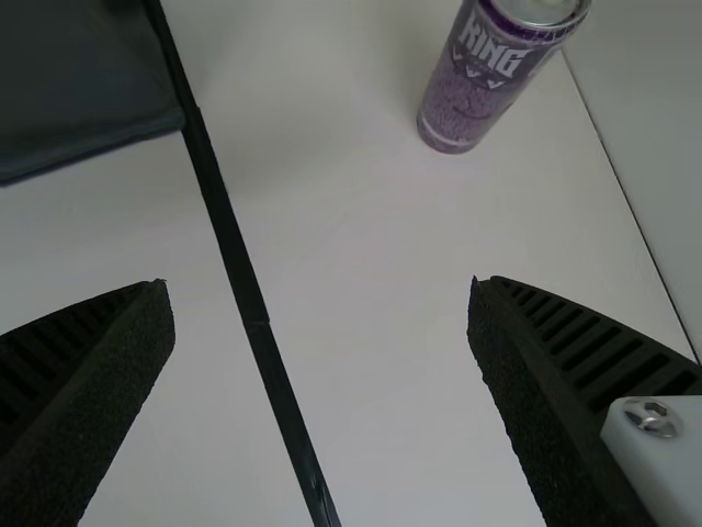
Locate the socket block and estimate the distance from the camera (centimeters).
No socket block in view
